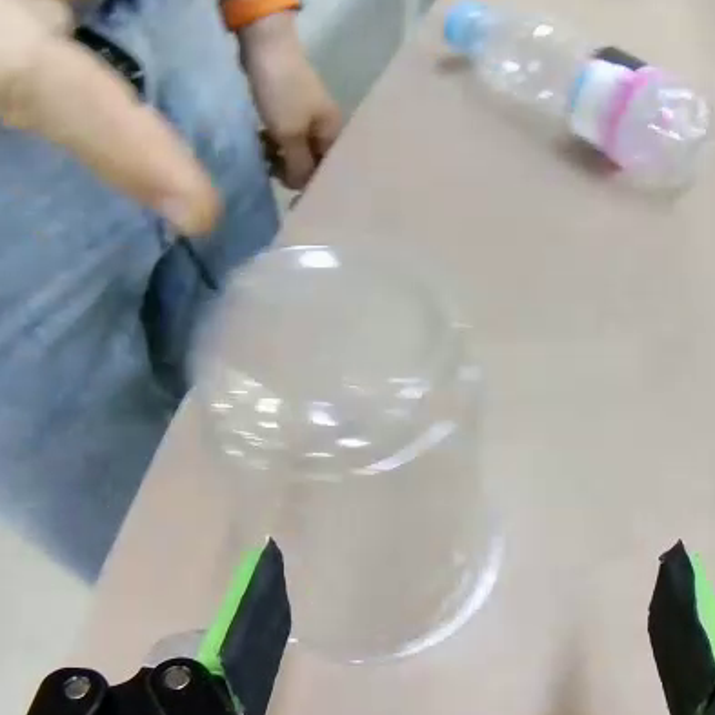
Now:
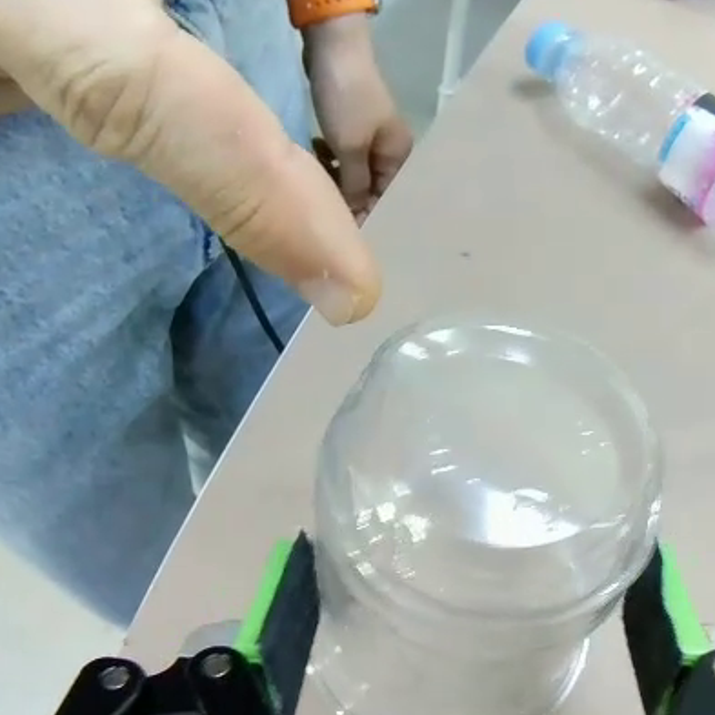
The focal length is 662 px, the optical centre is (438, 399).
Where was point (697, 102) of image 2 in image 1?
[599, 55]
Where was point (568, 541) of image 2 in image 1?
[414, 406]
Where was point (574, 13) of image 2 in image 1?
out of view
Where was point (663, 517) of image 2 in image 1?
[580, 432]
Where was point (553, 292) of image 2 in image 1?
[472, 241]
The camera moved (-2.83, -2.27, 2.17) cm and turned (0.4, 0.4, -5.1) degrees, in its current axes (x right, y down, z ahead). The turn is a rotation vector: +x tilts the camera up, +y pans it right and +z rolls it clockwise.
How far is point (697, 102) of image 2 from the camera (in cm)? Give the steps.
Match in image 1: (599, 55)
Lens distortion: too large to triangulate
Depth ~ 26.8 cm
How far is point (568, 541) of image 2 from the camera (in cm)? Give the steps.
Match in image 1: (414, 406)
Lens distortion: small
With the camera's turn undone = (414, 406) rotated by (-0.4, -0.4, 5.1) degrees = (409, 408)
Disparity in x = 409 - 568 = -159 px
Pixels from centre = 409 - 438 = -29 px
Depth = (focal length * move right - pixels from centre * move ahead) / disparity = (662 * (-2.83) - (-29) * 2.17) / (-159) = (-1873.46 - (-62.93)) / (-159) = -1810.53 / (-159) = 11.4 cm
